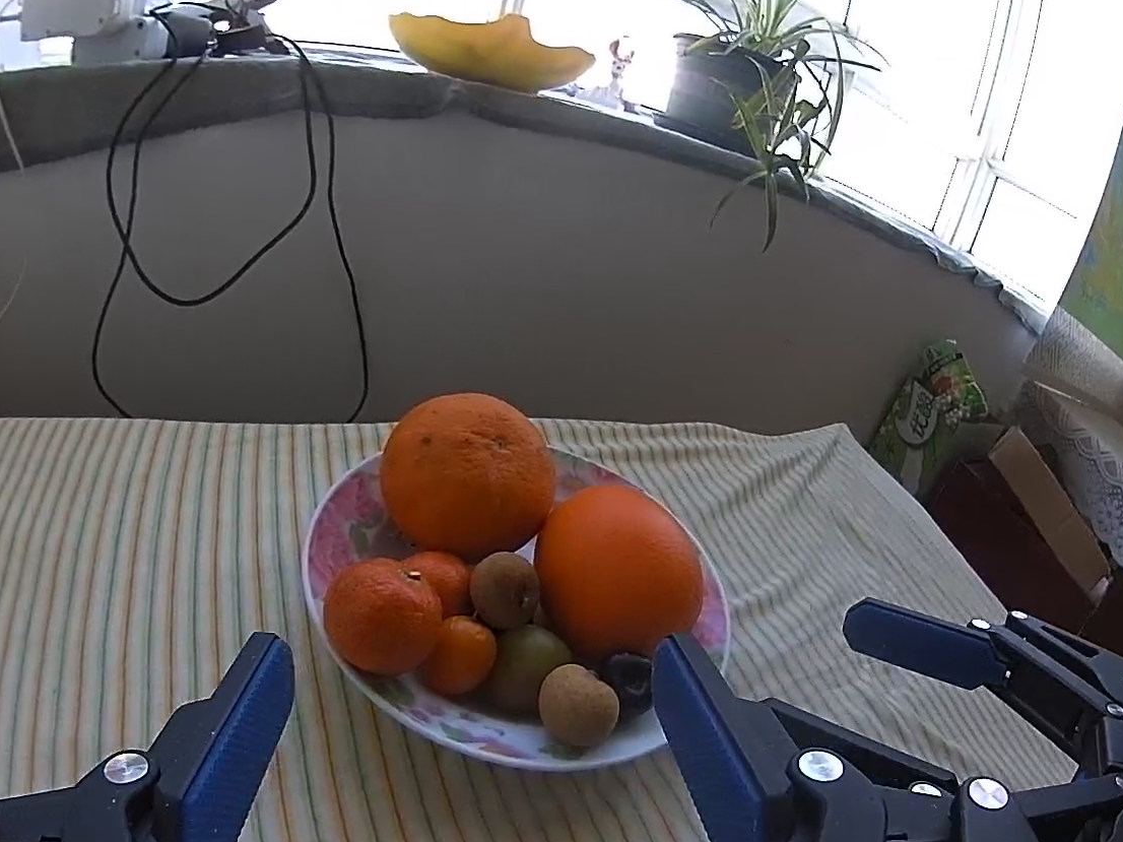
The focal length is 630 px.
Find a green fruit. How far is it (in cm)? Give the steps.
Position in the image: (529, 667)
Endpoints: (494, 708), (547, 631)
Size in pixels = √((547 − 494)² + (708 − 631)²) = 93 px
Actual size ≈ 3.3 cm
Distance = focal length × actual size ÷ size in pixels = 630 × 3.3 ÷ 93 = 22.4 cm
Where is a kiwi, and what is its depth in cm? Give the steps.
Position in the image: (504, 588)
Endpoints: (497, 552), (511, 628)
Size in pixels = √((511 − 497)² + (628 − 552)²) = 77 px
Actual size ≈ 2.7 cm
Distance = focal length × actual size ÷ size in pixels = 630 × 2.7 ÷ 77 = 22.1 cm
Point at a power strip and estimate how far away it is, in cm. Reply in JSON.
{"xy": [80, 12], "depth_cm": 31.0}
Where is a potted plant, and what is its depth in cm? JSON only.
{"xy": [750, 68], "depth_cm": 42.8}
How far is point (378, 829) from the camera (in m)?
0.18
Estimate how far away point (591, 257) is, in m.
0.53
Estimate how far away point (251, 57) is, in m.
0.37
